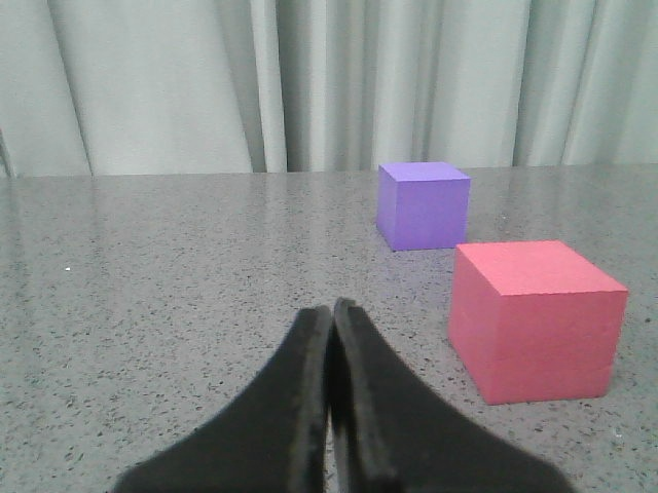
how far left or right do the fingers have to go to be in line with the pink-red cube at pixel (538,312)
9.7 centimetres to the right

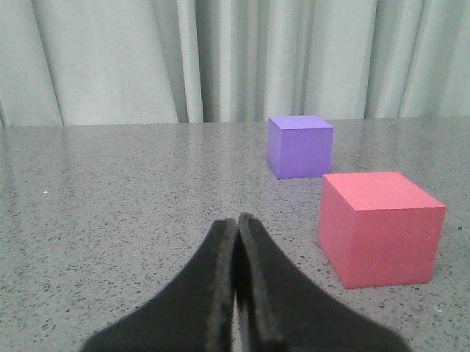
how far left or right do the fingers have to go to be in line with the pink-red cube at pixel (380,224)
9.4 centimetres to the right

